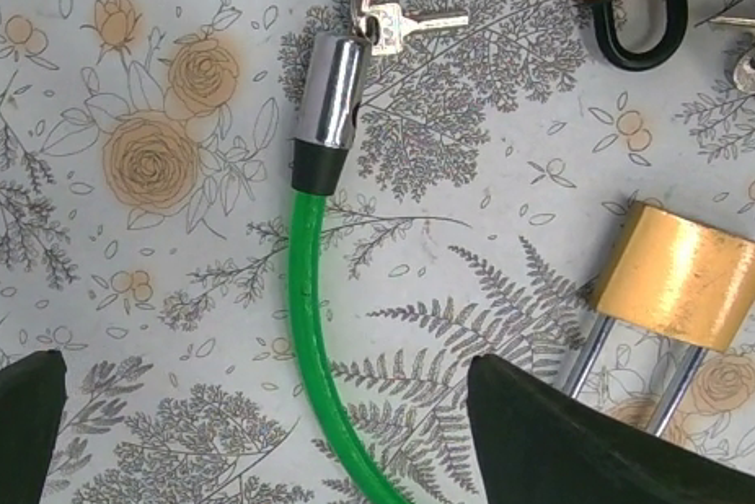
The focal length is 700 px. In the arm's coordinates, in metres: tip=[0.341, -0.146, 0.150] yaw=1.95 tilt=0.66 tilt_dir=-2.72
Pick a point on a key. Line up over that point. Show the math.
Key: at (385, 26)
Spot straight below the gripper: (280, 247)
Error right in the image ≈ 0.039 m
Error up in the image ≈ 0.086 m
Image right, in the arm's axes = (cos(yaw), sin(yaw)) = (cos(1.95), sin(1.95)) = (-0.370, 0.929)
Image up, in the arm's axes = (-sin(yaw), cos(yaw)) = (-0.929, -0.370)
Move = error right · image right + error up · image up = 0.039 · (-0.370, 0.929) + 0.086 · (-0.929, -0.370) = (-0.094, 0.004) m
Target = tip + move = (0.341, -0.146) + (-0.094, 0.004) = (0.247, -0.142) m
Distance to move = √((-0.094)² + 0.004²) = 0.094 m
Lined up before moving (within 0.02 m)? 0.094 ≥ 0.02, so no
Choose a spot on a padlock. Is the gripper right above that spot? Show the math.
Padlock: at (682, 279)
Spot straight below the gripper: (280, 247)
Error right in the image ≈ 0.152 m
Error up in the image ≈ -0.007 m
Image right, in the arm's axes = (cos(yaw), sin(yaw)) = (cos(1.95), sin(1.95)) = (-0.370, 0.929)
Image up, in the arm's axes = (-sin(yaw), cos(yaw)) = (-0.929, -0.370)
Move = error right · image right + error up · image up = 0.152 · (-0.370, 0.929) + (-0.007) · (-0.929, -0.370) = (-0.050, 0.144) m
Target = tip + move = (0.341, -0.146) + (-0.050, 0.144) = (0.291, -0.002) m
Distance to move = √((-0.050)² + 0.144²) = 0.152 m
Lined up (within 0.02 m)? 0.152 ≥ 0.02, so no
